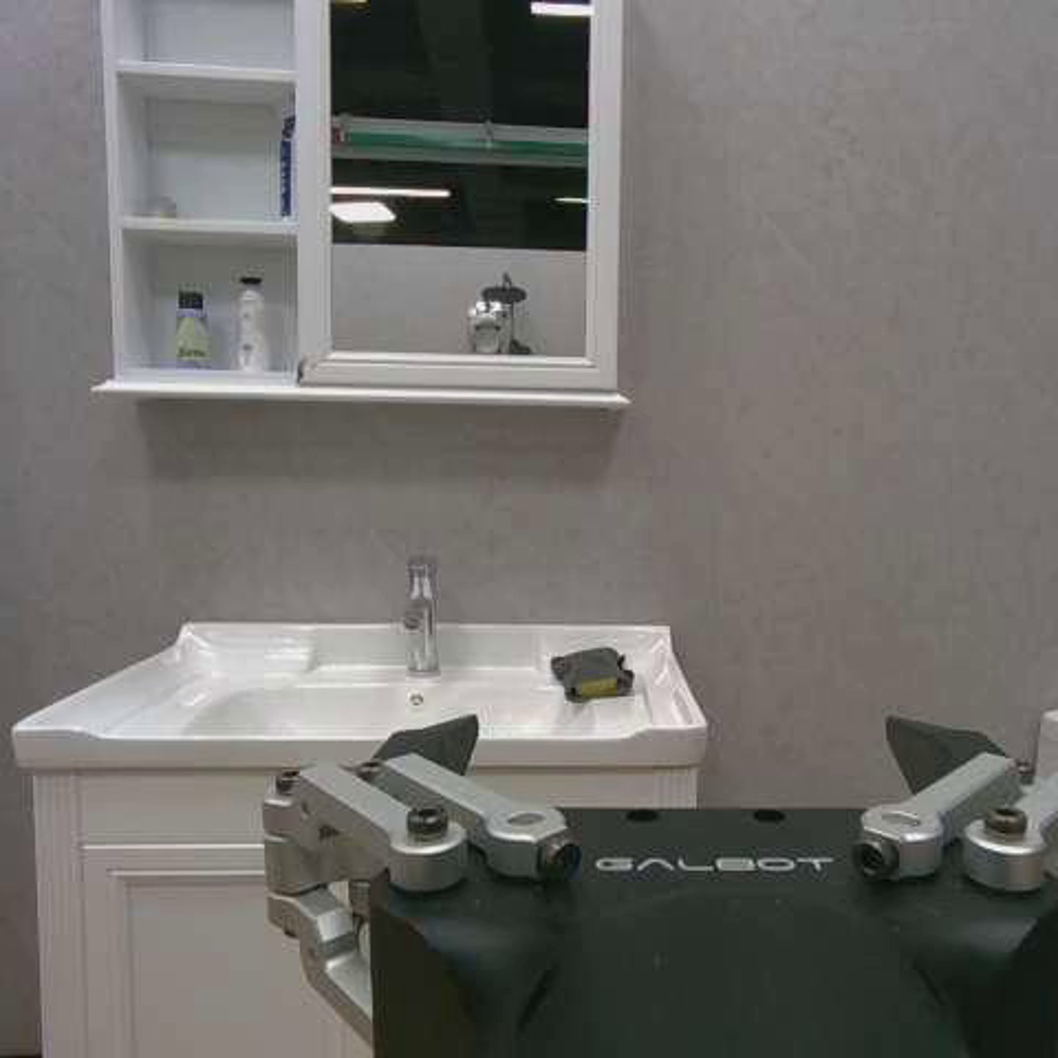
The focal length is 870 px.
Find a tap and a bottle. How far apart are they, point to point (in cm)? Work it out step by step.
Tap: at (419, 644), depth ≈ 130.6 cm
Bottle: at (195, 342), depth ≈ 127.2 cm
Offset across the image ≈ 55.8 cm
Depth offset = 130.6 - 127.2 = 3.4 cm
Distance = √(offset across the image² + depth offset²) = √(55.8² + 3.4²) = 55.9 cm
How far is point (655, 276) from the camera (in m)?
1.255
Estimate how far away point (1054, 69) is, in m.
0.916
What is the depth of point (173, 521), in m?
1.322
